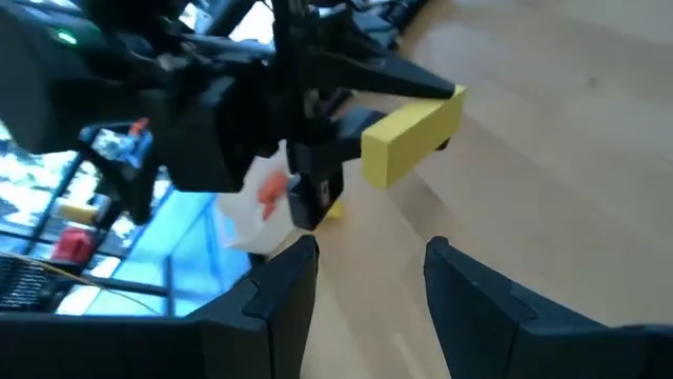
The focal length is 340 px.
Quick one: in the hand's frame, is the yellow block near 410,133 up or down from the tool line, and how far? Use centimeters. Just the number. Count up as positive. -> 2.8
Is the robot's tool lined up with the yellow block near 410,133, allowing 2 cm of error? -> No.
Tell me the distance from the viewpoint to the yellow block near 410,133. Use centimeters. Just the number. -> 15.4
